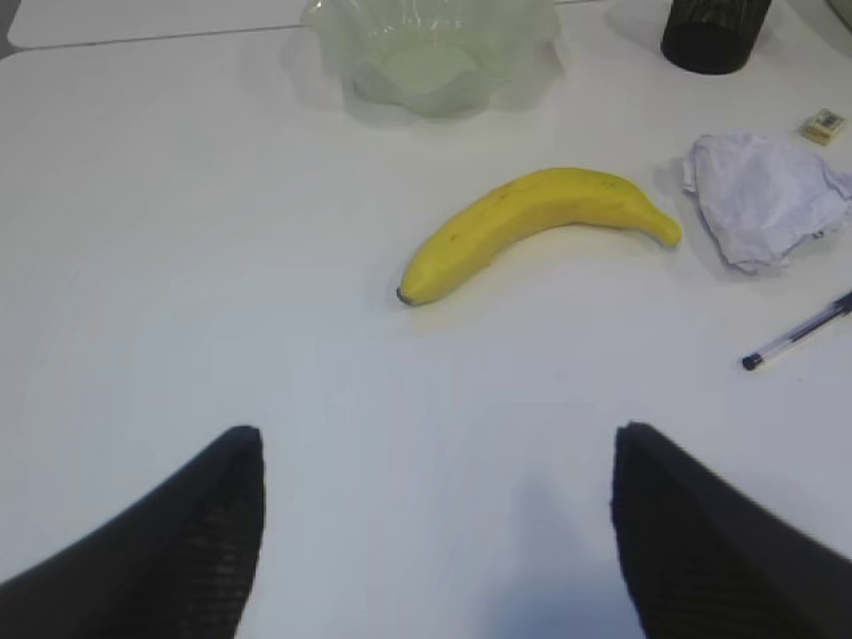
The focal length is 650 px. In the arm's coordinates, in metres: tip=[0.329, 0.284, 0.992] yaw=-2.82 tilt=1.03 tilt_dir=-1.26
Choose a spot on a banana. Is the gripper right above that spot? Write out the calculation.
Banana: pixel (549, 199)
Going straight down, the gripper lands: below the image
Error right in the image ~ 0.084 m
Error up in the image ~ 0.285 m
Image right, in the arm's axes = (cos(yaw), sin(yaw)) = (cos(-2.82), sin(-2.82)) = (-0.949, -0.316)
Image up, in the arm's axes = (-sin(yaw), cos(yaw)) = (0.316, -0.949)
Move = error right * image right + error up * image up = 0.084 * (-0.949, -0.316) + 0.285 * (0.316, -0.949) = (0.010, -0.297) m
New position = tip + move = (0.329, 0.284) + (0.010, -0.297) = (0.339, -0.013) m
Distance to move = sqrt(0.010**2 + (-0.297)**2) = 0.297 m
Lined up (within 0.02 m)? 0.297 >= 0.02, so no
